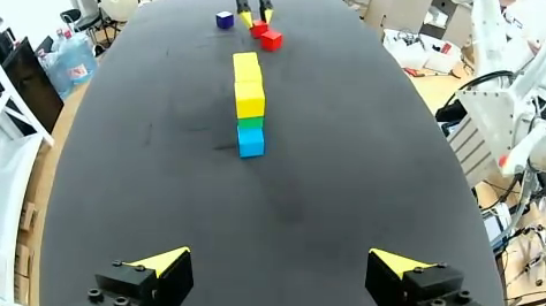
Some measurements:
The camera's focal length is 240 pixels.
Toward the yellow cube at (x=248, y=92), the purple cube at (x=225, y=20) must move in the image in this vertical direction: down.
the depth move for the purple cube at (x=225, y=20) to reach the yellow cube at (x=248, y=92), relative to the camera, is closer
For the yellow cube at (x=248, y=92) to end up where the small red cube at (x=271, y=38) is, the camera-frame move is 2 cm right, 17 cm up and 17 cm forward.
